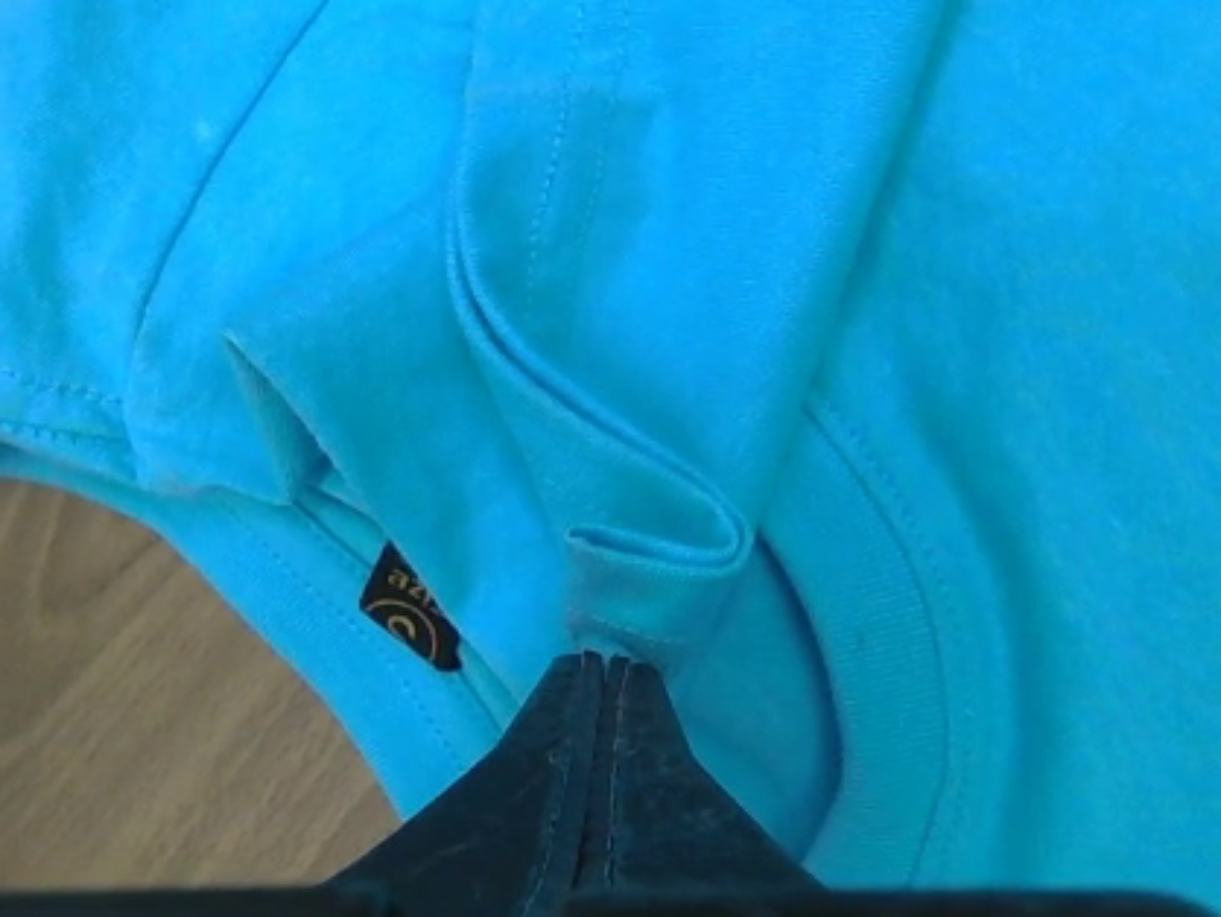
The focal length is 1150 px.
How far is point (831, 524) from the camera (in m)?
0.15
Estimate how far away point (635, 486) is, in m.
0.15
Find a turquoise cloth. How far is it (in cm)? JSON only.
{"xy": [968, 299], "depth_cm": 14.9}
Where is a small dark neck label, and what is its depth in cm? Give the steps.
Pixel: (395, 600)
Edges: (372, 574), (459, 660)
Span in pixels = √((459 − 372)² + (660 − 574)²) = 122 px
Actual span ≈ 1.8 cm
Distance = focal length × actual span / span in pixels = 1150 × 1.8 / 122 = 17.0 cm
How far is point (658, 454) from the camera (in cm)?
14.9
